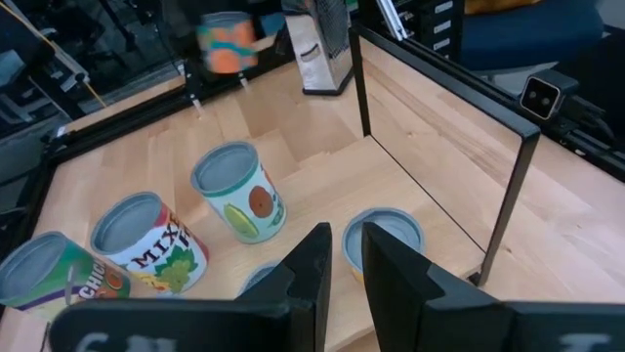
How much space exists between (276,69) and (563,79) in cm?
50.1

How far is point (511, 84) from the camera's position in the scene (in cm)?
106.9

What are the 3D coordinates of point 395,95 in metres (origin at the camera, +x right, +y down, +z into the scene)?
(0.129, -0.137, 0.513)

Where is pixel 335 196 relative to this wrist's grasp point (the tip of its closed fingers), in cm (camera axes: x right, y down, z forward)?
(1.1, -0.2, 23.1)

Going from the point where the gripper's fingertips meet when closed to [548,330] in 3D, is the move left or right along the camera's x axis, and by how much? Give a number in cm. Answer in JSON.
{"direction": "right", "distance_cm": 1.6}

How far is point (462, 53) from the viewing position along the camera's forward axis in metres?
1.085

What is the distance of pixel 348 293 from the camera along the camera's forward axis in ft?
0.869

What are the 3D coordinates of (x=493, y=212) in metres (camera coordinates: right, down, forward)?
(0.188, 0.035, 0.332)

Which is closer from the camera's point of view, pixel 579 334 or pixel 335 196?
pixel 579 334

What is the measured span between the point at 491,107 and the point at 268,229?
221 mm

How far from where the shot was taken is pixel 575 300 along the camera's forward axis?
0.856 ft

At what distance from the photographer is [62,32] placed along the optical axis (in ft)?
8.405

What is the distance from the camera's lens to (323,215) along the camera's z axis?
32.7cm

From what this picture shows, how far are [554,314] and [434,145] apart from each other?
16.14 inches

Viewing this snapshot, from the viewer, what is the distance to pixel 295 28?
49.1cm

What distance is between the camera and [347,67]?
0.572m

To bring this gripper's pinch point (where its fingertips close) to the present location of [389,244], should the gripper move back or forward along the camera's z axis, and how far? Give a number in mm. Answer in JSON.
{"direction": "back", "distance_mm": 23}

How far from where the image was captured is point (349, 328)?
0.246 metres

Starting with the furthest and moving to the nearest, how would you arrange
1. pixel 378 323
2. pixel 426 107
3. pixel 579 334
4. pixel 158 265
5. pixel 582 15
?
pixel 582 15
pixel 426 107
pixel 158 265
pixel 378 323
pixel 579 334

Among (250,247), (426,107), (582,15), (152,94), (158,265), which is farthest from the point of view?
(582,15)

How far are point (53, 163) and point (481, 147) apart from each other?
2.505 feet

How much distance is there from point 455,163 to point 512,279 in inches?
5.98

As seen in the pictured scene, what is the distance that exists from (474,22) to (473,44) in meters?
0.169

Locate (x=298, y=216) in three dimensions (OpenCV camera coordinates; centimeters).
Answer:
(-1.8, 3.9, 33.5)

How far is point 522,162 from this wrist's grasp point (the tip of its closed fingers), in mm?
121

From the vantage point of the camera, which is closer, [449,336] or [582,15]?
[449,336]
